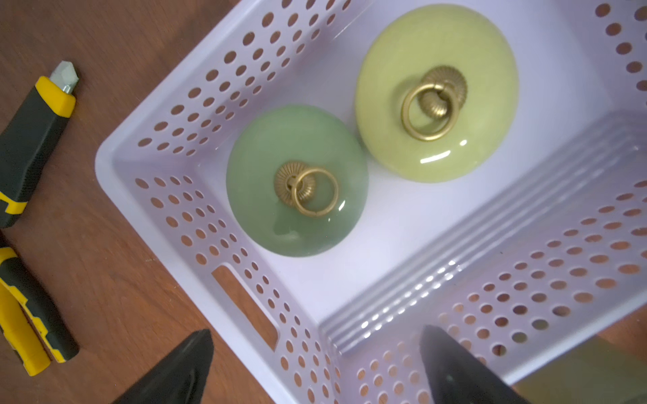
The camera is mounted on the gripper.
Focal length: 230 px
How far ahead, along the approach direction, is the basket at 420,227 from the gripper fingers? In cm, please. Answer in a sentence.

Along where the gripper points, the separation between its tips and the basket at 420,227 is 11.6 centimeters.

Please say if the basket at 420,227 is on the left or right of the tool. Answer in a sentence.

Compared with the jaws, the basket at 420,227 is off to the right.

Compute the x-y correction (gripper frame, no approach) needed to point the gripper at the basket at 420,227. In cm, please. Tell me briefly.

Shift 9.3 centimeters right and 2.1 centimeters down.

